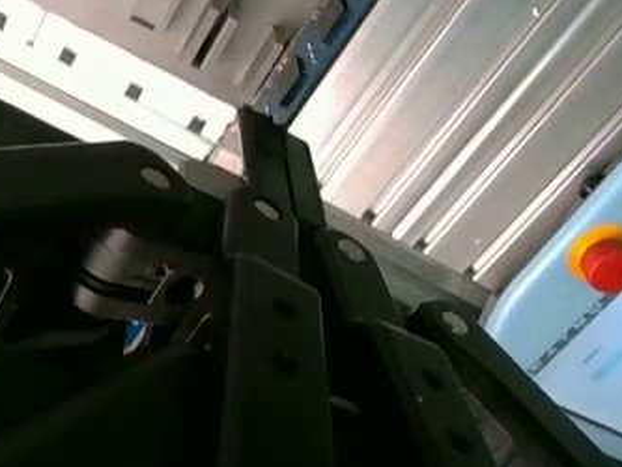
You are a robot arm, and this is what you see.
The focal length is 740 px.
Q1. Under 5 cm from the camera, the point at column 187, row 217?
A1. No

